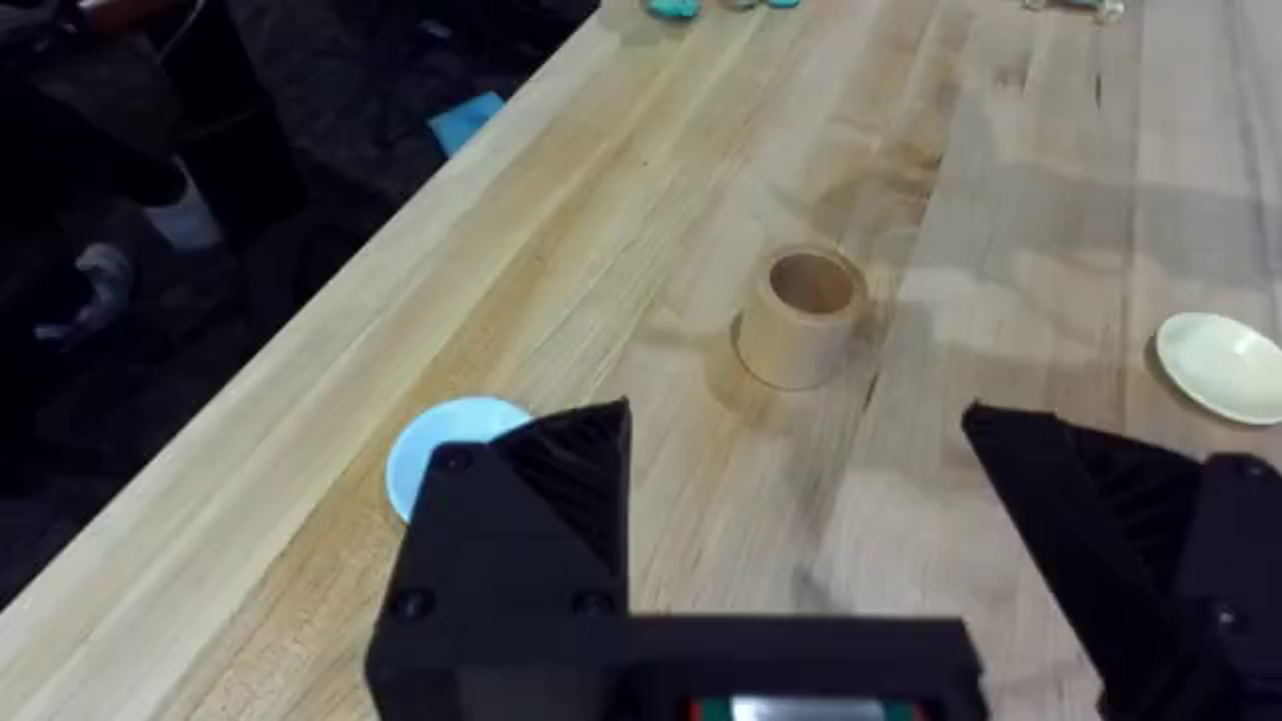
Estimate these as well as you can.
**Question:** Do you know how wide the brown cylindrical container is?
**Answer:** Measured across, the brown cylindrical container comes to 5.6 cm.

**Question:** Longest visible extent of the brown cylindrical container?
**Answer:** The real-world length of the brown cylindrical container comes to approximately 7.8 cm.

